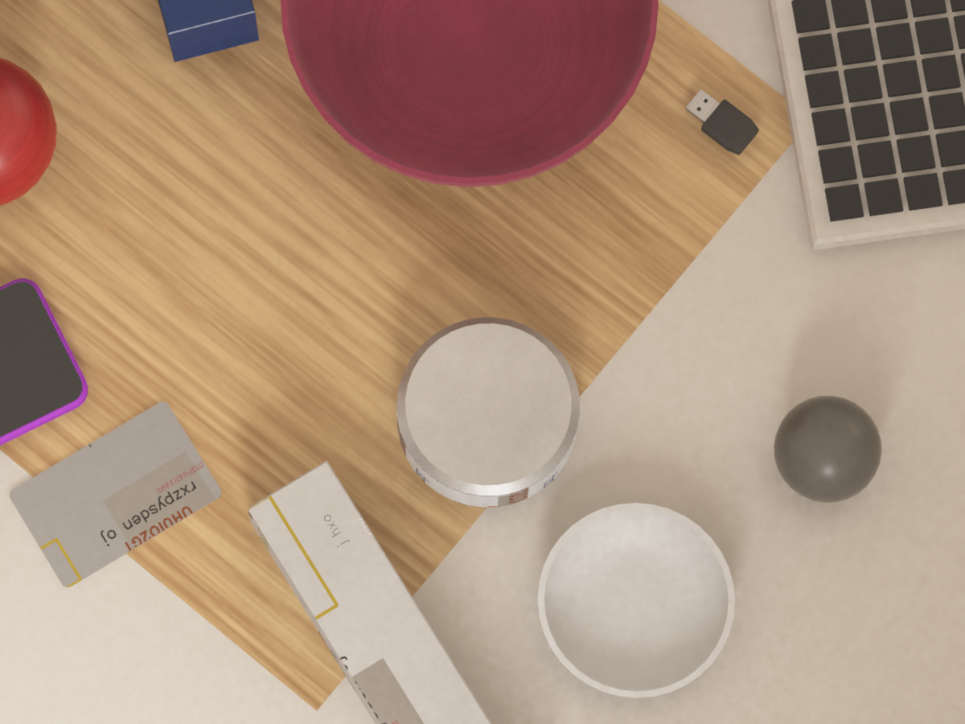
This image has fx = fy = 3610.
### Where along the depth axis is the bowl at (x=636, y=600), counting from the camera, in meters? Round it.
1.7

### Tell me the distance between the camera and the card at (x=115, y=494). (in meters) Round it.
1.7

### I'd like the distance from the camera to the USB stick at (x=723, y=122). (in meters) Round it.
1.7

### Tell me the distance from the viewpoint to the ball at (x=827, y=449). (in meters) Round it.
1.7

